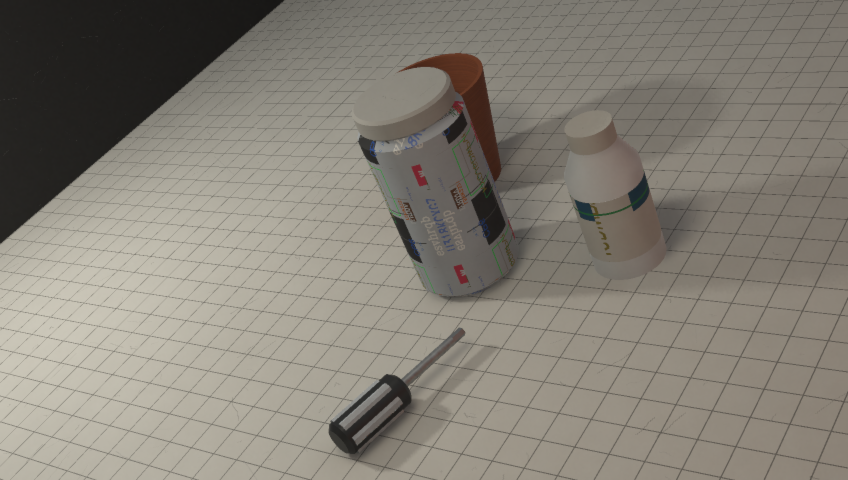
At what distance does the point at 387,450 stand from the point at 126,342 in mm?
295

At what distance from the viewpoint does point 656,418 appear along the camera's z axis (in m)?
0.648

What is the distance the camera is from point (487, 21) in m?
1.155

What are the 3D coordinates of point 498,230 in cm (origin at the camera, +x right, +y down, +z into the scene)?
(5.0, -0.6, 78.3)

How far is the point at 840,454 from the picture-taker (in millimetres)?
585

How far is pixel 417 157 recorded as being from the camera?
733 millimetres

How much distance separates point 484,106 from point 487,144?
1.20 inches

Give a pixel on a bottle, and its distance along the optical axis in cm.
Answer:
[612, 199], 72.0 cm

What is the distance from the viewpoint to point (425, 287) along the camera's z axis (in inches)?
31.97

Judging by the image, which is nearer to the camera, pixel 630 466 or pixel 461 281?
pixel 630 466

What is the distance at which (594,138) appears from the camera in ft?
2.320

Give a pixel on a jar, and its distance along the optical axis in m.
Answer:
(435, 181), 0.743 m

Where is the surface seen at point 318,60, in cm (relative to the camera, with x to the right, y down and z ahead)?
(-11.1, -18.8, 122.5)

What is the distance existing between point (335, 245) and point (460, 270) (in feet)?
0.537

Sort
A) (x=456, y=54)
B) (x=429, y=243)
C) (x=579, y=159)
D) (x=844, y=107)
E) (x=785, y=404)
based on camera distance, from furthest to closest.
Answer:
(x=456, y=54) > (x=844, y=107) > (x=429, y=243) > (x=579, y=159) > (x=785, y=404)

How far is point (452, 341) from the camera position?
0.743 meters

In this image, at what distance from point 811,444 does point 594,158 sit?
21.5 cm

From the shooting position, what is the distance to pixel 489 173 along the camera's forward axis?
77.7 cm

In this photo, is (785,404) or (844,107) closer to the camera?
(785,404)
